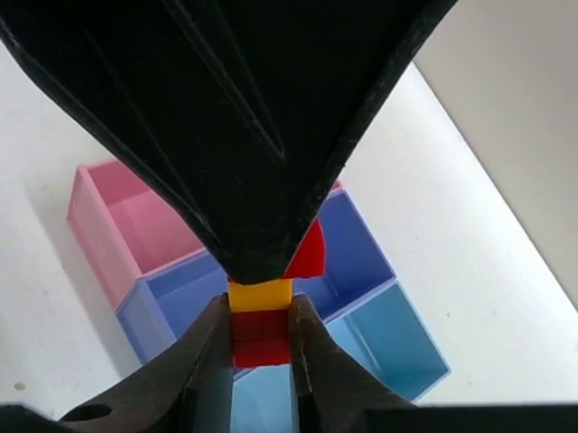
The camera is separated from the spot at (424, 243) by 50 cm.
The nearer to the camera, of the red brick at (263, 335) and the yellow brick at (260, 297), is the red brick.
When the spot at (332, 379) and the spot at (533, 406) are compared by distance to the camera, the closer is the spot at (533, 406).
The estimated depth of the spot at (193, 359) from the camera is 10 cm.
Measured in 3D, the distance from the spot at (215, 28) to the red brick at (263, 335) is 6 cm.
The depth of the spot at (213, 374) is 9 cm.
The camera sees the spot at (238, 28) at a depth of 8 cm.
